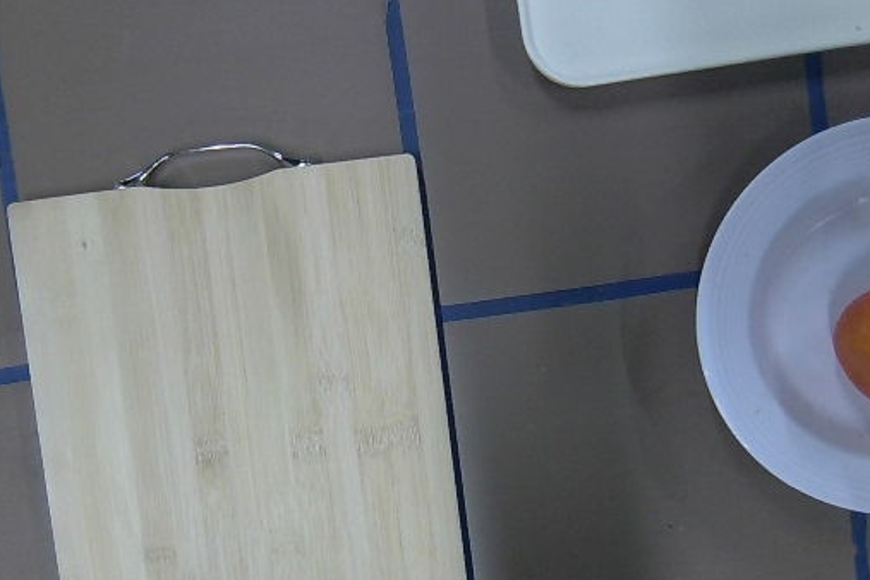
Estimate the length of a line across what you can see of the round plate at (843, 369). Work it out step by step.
True span ~ 21.6 cm
Endpoints: (843, 126), (843, 507)
Span in pixels = 507 - 126 = 381 px
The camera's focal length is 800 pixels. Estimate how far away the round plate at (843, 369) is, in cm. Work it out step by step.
Depth = focal length * true span / span in pixels = 800 * 21.6 / 381 = 45.4 cm
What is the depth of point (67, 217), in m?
0.470
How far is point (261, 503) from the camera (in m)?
0.475
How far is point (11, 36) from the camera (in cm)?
47.4
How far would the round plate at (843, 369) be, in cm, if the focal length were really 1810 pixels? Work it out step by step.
Depth = focal length * true span / span in pixels = 1810 * 21.6 / 381 = 102.6 cm
